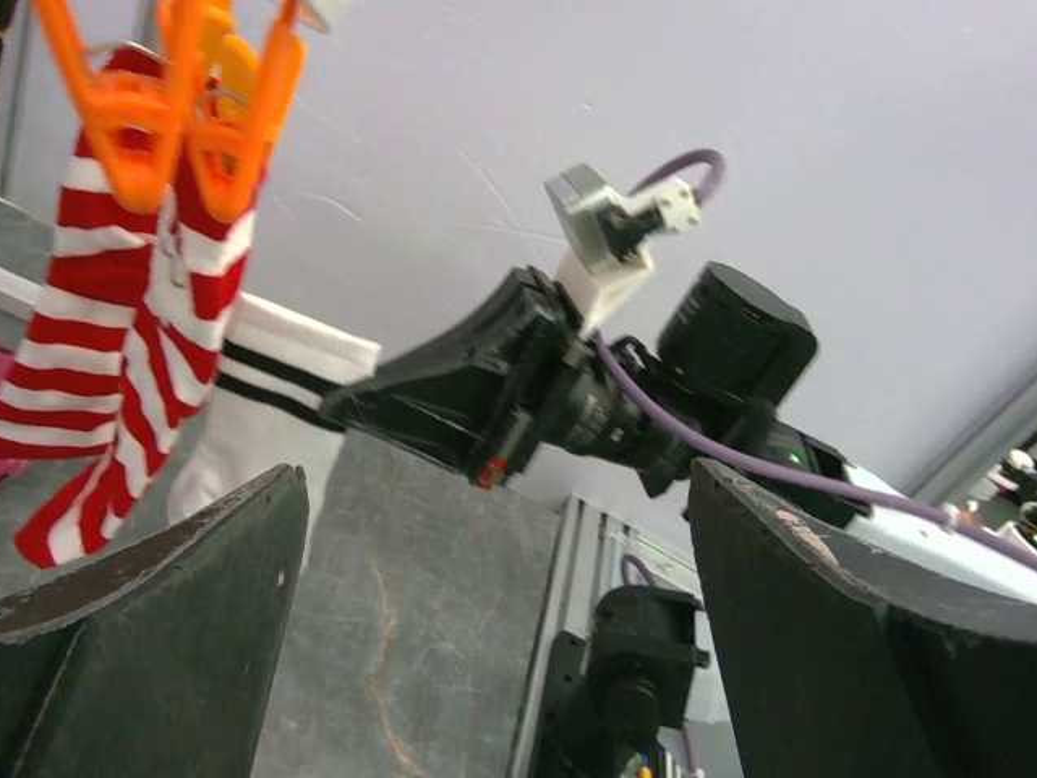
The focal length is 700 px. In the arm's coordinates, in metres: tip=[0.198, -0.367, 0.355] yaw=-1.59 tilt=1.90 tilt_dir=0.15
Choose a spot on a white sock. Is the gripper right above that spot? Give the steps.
White sock: at (290, 357)
Going straight down, the gripper lands: below the picture
Error right in the picture ≈ -0.063 m
Error up in the picture ≈ 0.187 m
Picture right, in the arm's axes = (cos(yaw), sin(yaw)) = (cos(-1.59), sin(-1.59)) = (-0.019, -1.000)
Picture up, in the arm's axes = (-sin(yaw), cos(yaw)) = (1.000, -0.019)
Move = error right × picture right + error up × picture up = -0.063 × (-0.019, -1.000) + 0.187 × (1.000, -0.019) = (0.188, 0.059) m
New position = tip + move = (0.198, -0.367) + (0.188, 0.059) = (0.386, -0.308) m
Length of the move = √(0.188² + 0.059²) = 0.197 m
Lined up (within 0.02 m)? 0.197 ≥ 0.02, so no
